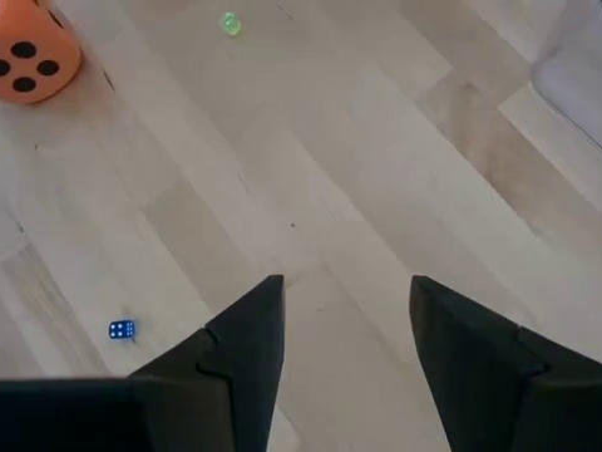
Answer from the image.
Is the spot at pixel (x=556, y=111) at less than 23 centimetres from the camera? -> Nope
Estimate the camera's range to the spot at pixel (x=539, y=330). A rough figure will do. -> 29 centimetres
Which of the spot at pixel (x=532, y=171) and the spot at pixel (x=198, y=53) is at the front, depth-wise? -> The spot at pixel (x=532, y=171)
Is the spot at pixel (x=477, y=28) more than 70 centimetres from where the picture was taken? -> Nope
What's the camera's distance to the spot at pixel (x=480, y=273)? A rough figure will do. -> 30 centimetres
How far is the spot at pixel (x=508, y=156) to the spot at pixel (x=480, y=273)? A rough figure will do. -> 10 centimetres
Estimate the distance between the camera and the spot at pixel (x=508, y=156). A rough figure will do. -> 32 centimetres
